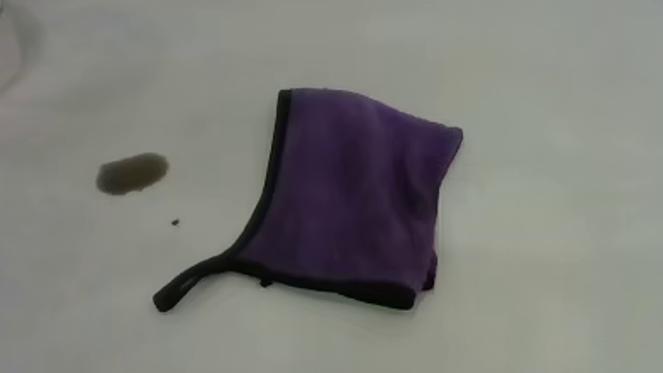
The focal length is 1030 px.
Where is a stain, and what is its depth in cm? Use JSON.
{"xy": [122, 177], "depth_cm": 59.4}
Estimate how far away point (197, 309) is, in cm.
54.6
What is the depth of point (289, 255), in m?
0.55
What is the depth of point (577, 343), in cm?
52.6
